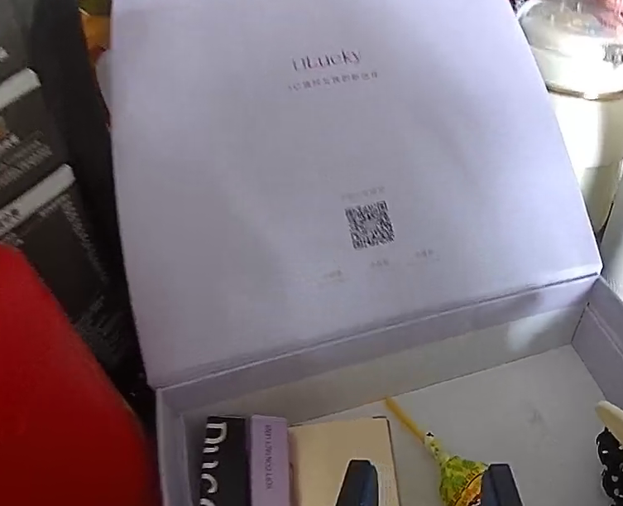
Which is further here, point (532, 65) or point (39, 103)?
point (532, 65)

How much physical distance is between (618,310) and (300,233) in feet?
0.51

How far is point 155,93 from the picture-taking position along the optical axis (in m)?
0.24

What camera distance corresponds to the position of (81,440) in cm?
15.1

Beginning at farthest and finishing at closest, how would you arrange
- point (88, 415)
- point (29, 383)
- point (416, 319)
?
point (416, 319) > point (88, 415) > point (29, 383)

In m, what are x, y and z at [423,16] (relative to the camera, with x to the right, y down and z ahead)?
(0.053, -0.131, 0.253)

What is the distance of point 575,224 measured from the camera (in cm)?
22.8

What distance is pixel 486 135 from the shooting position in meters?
0.24

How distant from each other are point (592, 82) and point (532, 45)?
0.04m

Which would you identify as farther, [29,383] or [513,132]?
[513,132]

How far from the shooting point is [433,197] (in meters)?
0.23

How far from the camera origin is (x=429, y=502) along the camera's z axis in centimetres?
20.6

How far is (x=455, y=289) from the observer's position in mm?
220

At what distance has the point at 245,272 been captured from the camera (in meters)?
0.22

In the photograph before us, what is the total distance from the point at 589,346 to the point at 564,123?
0.417 ft

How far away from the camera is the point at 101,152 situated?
0.23 metres

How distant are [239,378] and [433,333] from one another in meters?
0.09

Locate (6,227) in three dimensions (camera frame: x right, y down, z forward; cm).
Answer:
(-14.0, -1.8, 20.1)

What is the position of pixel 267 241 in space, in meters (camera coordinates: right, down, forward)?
(-0.019, -0.005, 0.224)

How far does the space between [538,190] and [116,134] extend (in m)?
0.21

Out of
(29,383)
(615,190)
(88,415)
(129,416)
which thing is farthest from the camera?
(615,190)

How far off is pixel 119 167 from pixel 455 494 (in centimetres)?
21.5

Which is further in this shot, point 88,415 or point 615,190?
point 615,190
